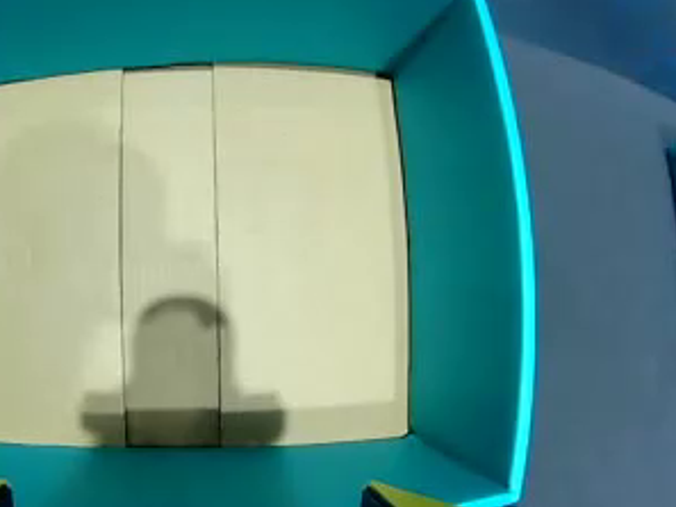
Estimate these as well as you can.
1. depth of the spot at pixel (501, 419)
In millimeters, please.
246
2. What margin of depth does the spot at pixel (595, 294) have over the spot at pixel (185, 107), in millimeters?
104
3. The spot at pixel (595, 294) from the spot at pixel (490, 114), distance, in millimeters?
270
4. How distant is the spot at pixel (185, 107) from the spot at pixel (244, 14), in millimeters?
88
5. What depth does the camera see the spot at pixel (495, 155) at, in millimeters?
260
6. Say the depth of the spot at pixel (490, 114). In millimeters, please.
259
